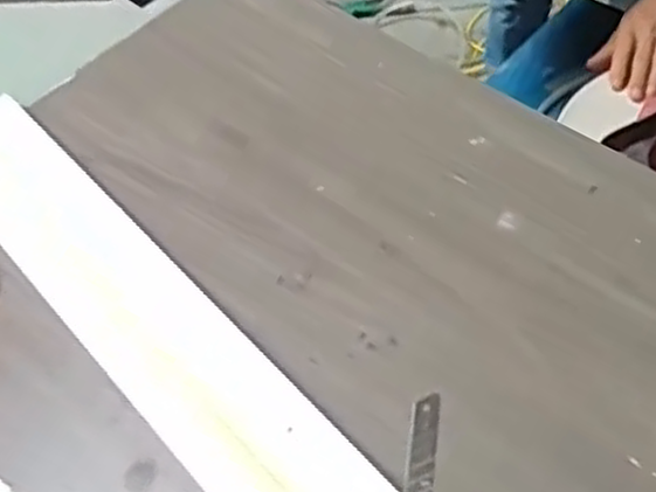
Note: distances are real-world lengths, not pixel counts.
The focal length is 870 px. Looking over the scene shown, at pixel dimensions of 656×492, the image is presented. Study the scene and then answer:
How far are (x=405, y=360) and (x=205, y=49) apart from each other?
1.220 feet

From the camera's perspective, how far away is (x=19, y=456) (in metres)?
0.65

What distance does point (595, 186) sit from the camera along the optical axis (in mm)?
678

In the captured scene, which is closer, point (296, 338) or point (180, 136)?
point (296, 338)

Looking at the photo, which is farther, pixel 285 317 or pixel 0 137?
pixel 0 137

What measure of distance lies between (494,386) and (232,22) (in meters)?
0.43

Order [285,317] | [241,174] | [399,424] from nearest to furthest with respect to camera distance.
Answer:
[399,424] → [285,317] → [241,174]

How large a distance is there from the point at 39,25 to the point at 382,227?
951 mm

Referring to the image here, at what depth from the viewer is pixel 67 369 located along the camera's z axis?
26.39 inches

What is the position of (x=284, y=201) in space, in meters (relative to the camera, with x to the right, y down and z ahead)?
(-0.033, -0.037, 0.727)

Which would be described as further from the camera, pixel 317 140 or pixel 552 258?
pixel 317 140

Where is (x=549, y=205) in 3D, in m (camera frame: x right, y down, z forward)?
(0.177, -0.033, 0.677)

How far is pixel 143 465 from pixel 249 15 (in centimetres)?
42.2

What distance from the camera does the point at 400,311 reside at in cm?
65.0

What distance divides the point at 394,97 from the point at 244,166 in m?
0.14

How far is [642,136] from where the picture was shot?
91.6cm

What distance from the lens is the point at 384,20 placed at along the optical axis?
2153 mm

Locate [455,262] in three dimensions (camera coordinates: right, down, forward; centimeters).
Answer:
(10.0, 1.3, 66.6)

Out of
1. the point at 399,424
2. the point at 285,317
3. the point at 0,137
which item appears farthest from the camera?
the point at 0,137

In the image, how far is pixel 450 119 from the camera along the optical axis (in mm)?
748

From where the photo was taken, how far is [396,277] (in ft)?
2.20

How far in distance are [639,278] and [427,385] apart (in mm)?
175

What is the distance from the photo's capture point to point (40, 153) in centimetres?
86.4
